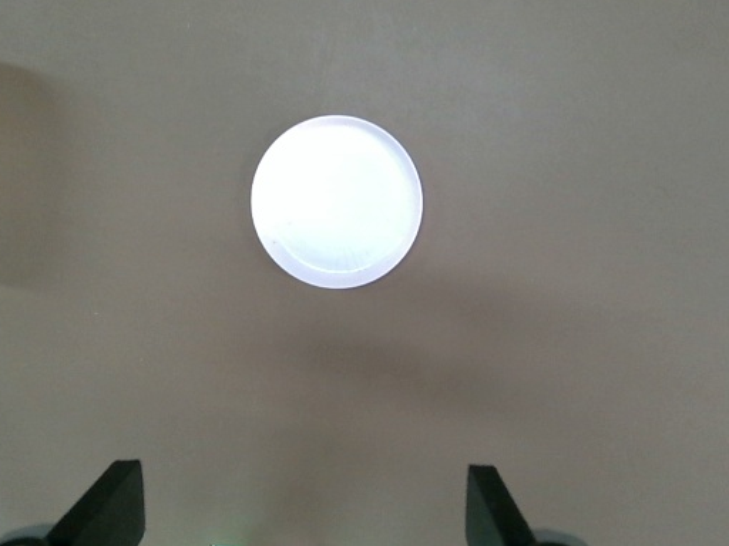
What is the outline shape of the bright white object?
The bright white object is round.

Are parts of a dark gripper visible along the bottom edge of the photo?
Yes, two dark gripper fingers are visible along the bottom edge.

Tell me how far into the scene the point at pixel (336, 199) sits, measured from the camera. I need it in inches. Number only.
23.9

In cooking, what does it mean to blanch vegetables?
Blanching means briefly boiling vegetables and then cooling them quickly, usually in ice water.

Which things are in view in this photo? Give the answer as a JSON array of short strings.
["white disc-shaped object", "greyish-brown surface", "two dark gripper fingers"]

